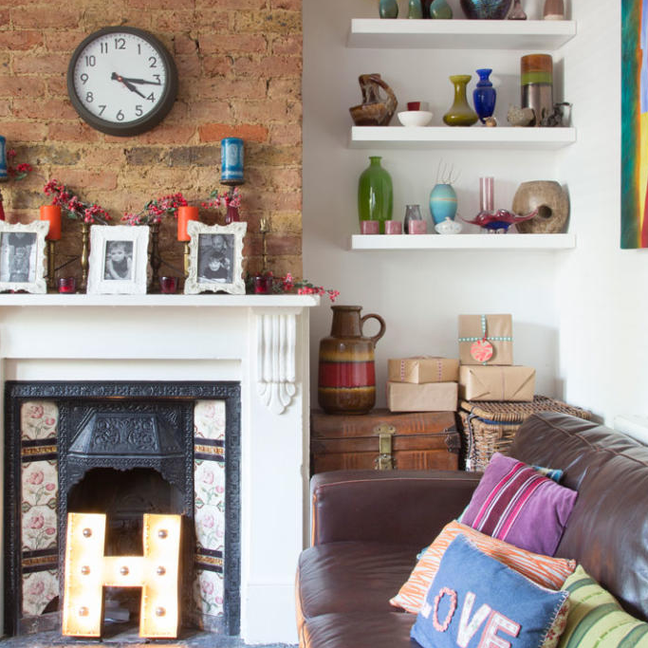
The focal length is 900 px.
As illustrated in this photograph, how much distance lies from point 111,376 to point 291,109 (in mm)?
1103

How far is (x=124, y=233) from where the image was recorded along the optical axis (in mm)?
2981

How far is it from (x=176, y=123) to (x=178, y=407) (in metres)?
0.98

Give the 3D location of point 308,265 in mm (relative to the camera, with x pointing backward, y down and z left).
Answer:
(-3521, -228, 60)

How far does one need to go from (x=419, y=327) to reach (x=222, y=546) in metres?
1.15

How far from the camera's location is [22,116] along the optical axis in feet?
10.1

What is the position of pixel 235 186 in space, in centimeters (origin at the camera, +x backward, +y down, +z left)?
(-309, -47, 30)

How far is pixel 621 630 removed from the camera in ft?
4.97

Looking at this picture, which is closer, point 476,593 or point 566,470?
point 476,593

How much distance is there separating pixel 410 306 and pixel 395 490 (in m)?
1.09

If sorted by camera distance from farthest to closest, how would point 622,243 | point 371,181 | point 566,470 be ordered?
point 371,181 → point 622,243 → point 566,470

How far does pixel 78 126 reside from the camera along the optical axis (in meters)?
3.08

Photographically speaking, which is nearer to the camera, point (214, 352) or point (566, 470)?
point (566, 470)

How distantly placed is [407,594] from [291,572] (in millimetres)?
972

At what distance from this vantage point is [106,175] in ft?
10.1

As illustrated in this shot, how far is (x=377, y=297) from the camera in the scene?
11.7ft

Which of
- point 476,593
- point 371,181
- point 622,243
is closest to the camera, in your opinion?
point 476,593

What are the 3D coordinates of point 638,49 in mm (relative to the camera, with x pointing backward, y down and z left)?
(-2706, -805, -927)

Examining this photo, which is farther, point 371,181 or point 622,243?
point 371,181

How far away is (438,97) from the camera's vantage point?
11.7 ft

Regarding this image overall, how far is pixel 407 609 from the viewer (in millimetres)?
2123

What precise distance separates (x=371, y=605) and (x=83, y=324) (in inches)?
57.0

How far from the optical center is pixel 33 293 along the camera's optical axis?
2947 mm
